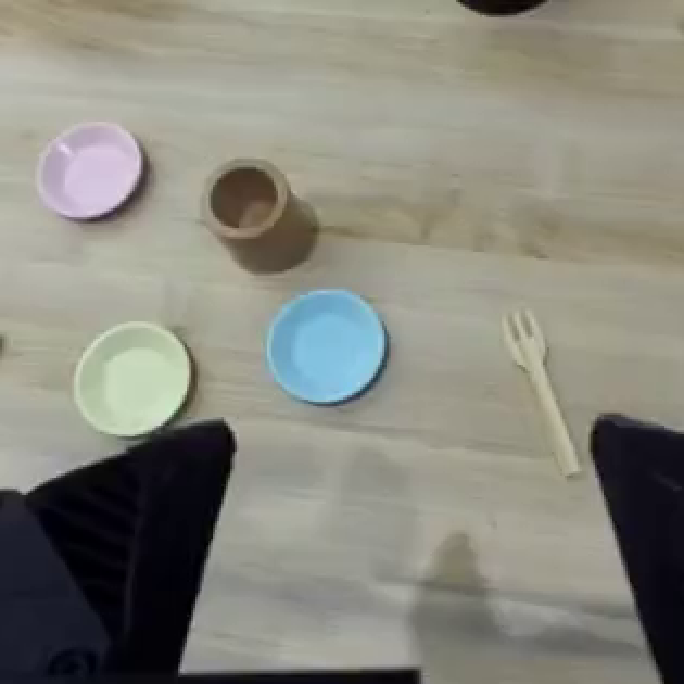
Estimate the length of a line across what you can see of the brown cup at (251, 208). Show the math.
Actual span ~ 8.0 cm
Edge pixels: (218, 169), (299, 263)
Span in the image = sqrt((299 - 218)**2 + (263 - 169)**2) = 124 px
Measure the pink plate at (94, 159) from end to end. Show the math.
Actual span ~ 7.8 cm
Edge pixels: (38, 170), (142, 170)
Span in the image = 142 - 38 = 104 px
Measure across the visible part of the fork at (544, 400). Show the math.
Actual span ~ 11.2 cm
Edge pixels: (515, 311), (569, 473)
Span in the image = sqrt((569 - 515)**2 + (473 - 311)**2) = 171 px
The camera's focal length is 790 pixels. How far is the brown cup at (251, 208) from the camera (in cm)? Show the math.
Distance from the camera = focal length * actual span / span in the image = 790 * 8.0 / 124 = 51.0 cm
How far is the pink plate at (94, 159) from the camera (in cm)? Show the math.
Distance from the camera = focal length * actual span / span in the image = 790 * 7.8 / 104 = 59.2 cm
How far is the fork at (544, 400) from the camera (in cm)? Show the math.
Distance from the camera = focal length * actual span / span in the image = 790 * 11.2 / 171 = 51.7 cm
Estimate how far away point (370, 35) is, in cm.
60.0
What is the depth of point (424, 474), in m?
0.504
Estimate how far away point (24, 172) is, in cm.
59.8
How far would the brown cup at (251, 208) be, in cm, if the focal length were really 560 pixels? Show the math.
Distance from the camera = focal length * actual span / span in the image = 560 * 8.0 / 124 = 36.1 cm
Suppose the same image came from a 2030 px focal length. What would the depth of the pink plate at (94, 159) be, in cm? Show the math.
Distance from the camera = focal length * actual span / span in the image = 2030 * 7.8 / 104 = 152.2 cm
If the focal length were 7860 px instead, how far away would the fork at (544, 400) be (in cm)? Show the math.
Distance from the camera = focal length * actual span / span in the image = 7860 * 11.2 / 171 = 514.8 cm
